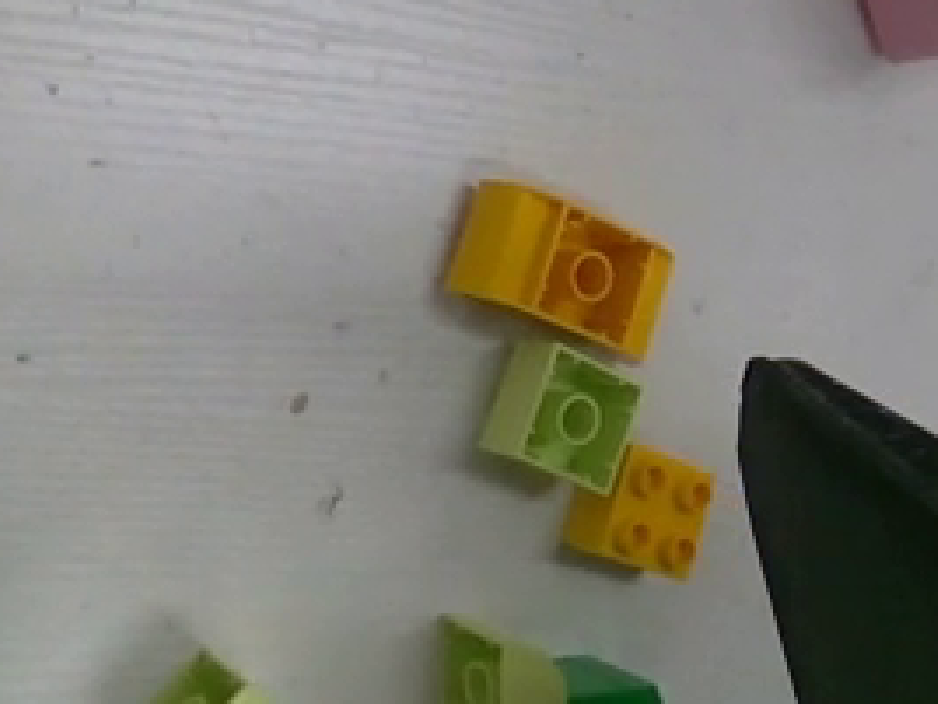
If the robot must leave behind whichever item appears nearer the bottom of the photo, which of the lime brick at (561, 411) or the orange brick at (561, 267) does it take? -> the orange brick
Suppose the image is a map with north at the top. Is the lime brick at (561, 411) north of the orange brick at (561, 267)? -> no
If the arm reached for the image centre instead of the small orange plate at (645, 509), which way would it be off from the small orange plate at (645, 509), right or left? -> left
